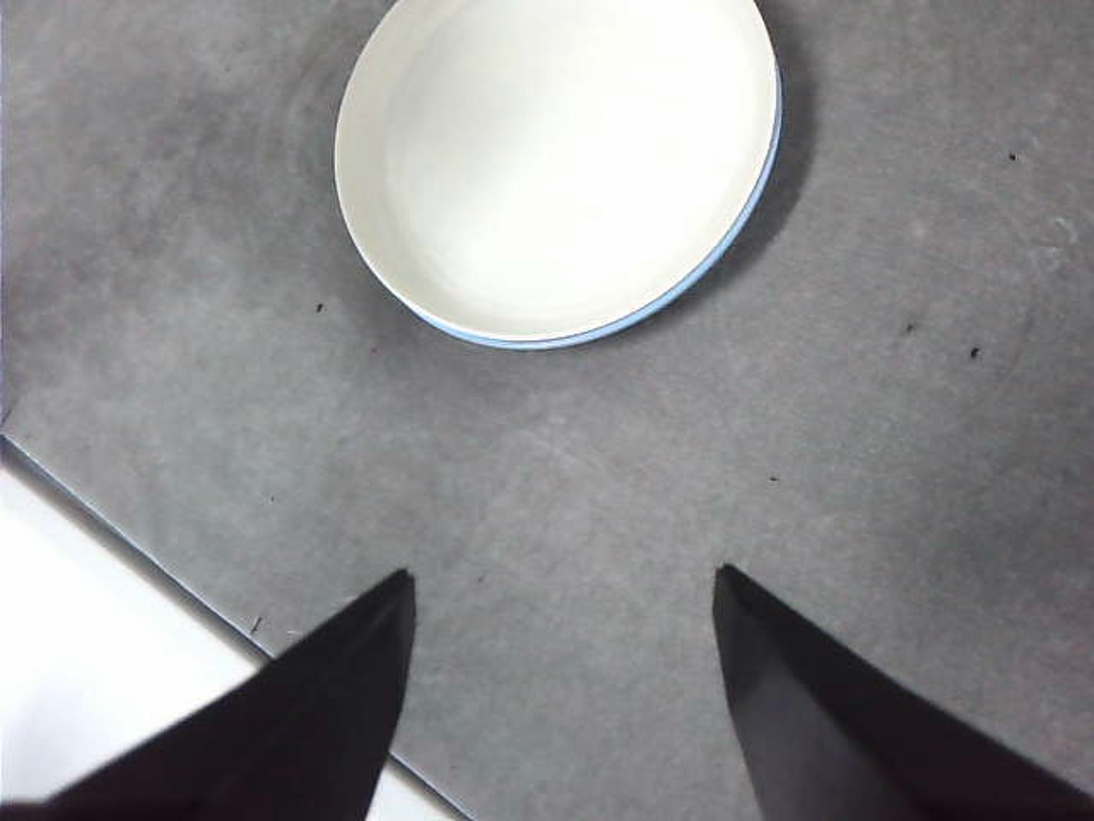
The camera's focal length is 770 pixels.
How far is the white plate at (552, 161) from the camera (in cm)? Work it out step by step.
Physical size ~ 20.0 cm
Edges: (335, 173), (766, 173)
Apparent size = 766 - 335 = 431 px
Depth = focal length * physical size / apparent size = 770 * 20.0 / 431 = 35.7 cm
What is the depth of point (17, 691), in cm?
39.5
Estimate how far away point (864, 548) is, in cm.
28.7
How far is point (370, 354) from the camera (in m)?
0.380
